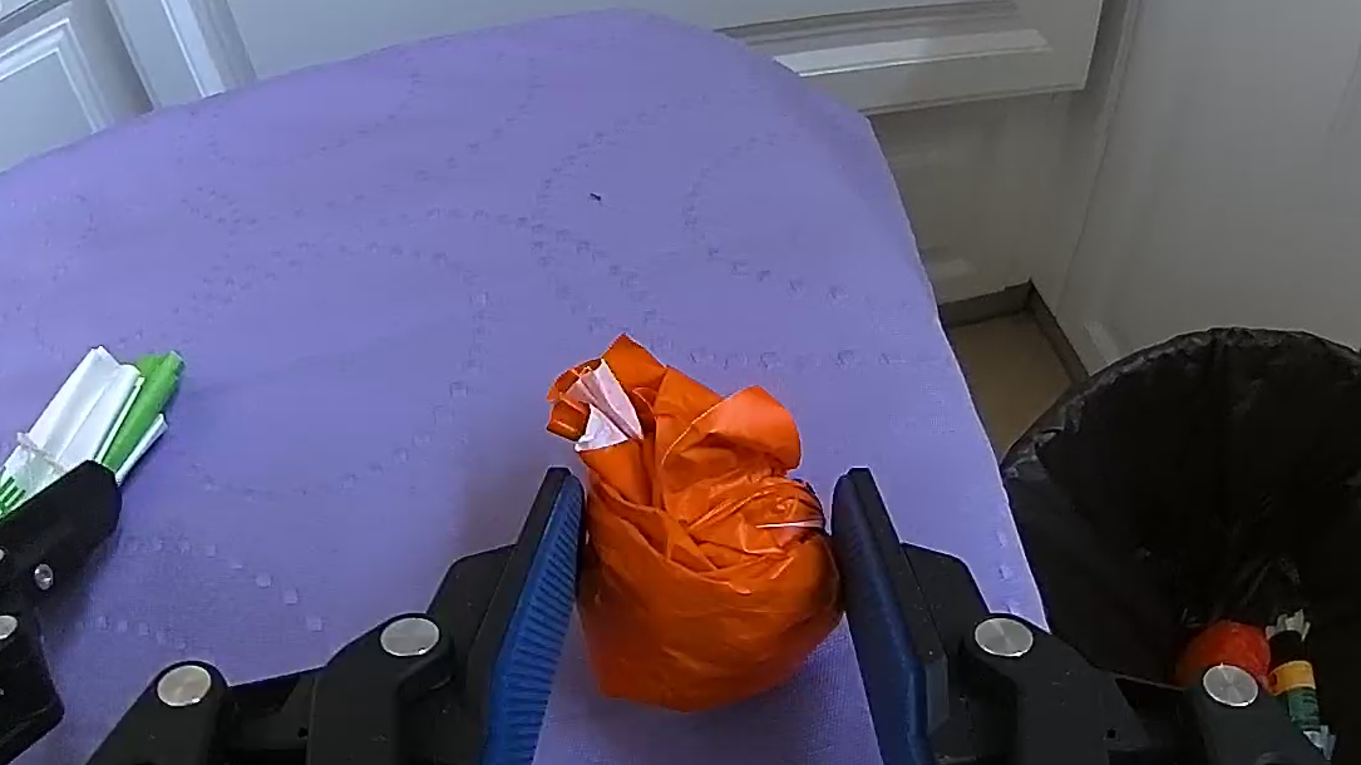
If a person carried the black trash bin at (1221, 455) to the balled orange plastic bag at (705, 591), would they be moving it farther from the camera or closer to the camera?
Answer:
Closer
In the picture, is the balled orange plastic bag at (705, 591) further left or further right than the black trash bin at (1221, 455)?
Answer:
Left
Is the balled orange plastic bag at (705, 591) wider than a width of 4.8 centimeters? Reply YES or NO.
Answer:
NO
